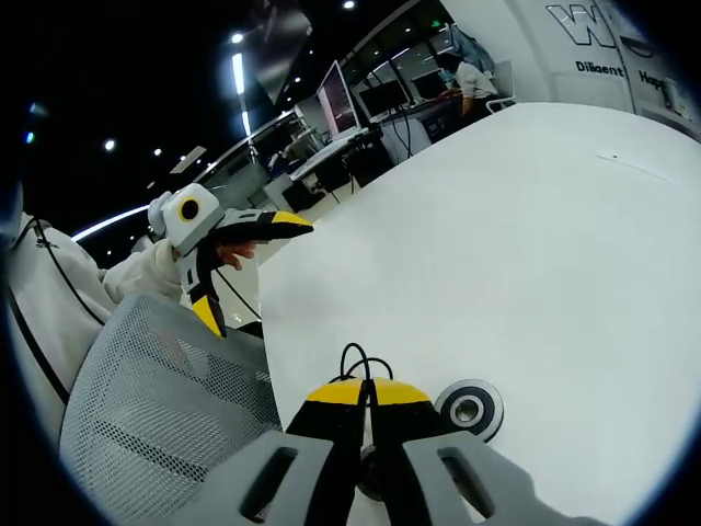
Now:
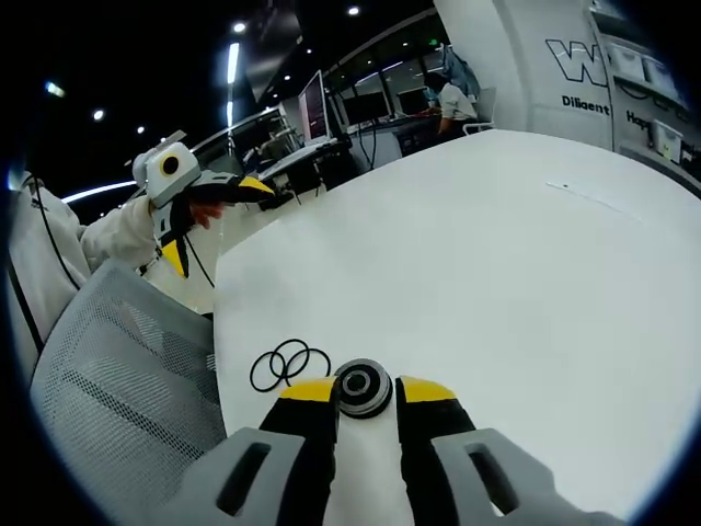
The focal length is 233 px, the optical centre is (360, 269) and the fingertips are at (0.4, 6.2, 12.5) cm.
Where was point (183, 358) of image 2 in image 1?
[231, 382]
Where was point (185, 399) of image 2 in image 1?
[239, 429]
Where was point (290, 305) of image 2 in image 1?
[339, 312]
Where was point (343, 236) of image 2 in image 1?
[383, 234]
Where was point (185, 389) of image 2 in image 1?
[237, 417]
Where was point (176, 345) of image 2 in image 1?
[222, 369]
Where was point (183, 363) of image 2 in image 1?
[232, 387]
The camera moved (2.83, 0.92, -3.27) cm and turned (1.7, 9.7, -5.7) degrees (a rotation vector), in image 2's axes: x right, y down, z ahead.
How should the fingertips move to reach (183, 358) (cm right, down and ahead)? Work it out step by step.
Same point in image 1: (231, 382)
Lens distortion: too large to triangulate
Depth ≈ 21.4 cm
Right of the camera ≈ -22.3 cm
Down from the camera ≈ 11.3 cm
From the fingertips = (right, down, depth) - fingertips = (-22.3, 11.3, 21.4) - (0.4, 6.2, 12.5) = (-22.7, 5.1, 8.9) cm
Would the fingertips close on that exact spot? no
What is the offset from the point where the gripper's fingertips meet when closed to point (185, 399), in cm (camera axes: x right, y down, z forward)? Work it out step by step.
Same point in image 1: (239, 429)
Lens distortion: large, but it has little effect on this depth
Corrected for the turn = (239, 429) rotated by (-1.7, -9.7, 5.7) degrees = (161, 443)
Parallax in y = 443 - 399 = 44 px
Pixels from centre = 443 - 269 = 174 px
Depth = (focal length * move down - pixels from centre * move ahead) / parallax = (233 * 0.92 - 174 * (-3.27)) / 44 = (214.36 - (-568.98)) / 44 = 783.34 / 44 = 17.8 cm
Right of the camera ≈ -20.0 cm
Down from the camera ≈ 15.0 cm
From the fingertips = (right, down, depth) - fingertips = (-20.0, 15.0, 17.8) - (0.4, 6.2, 12.5) = (-20.4, 8.8, 5.3) cm
Would the fingertips close on that exact spot? no
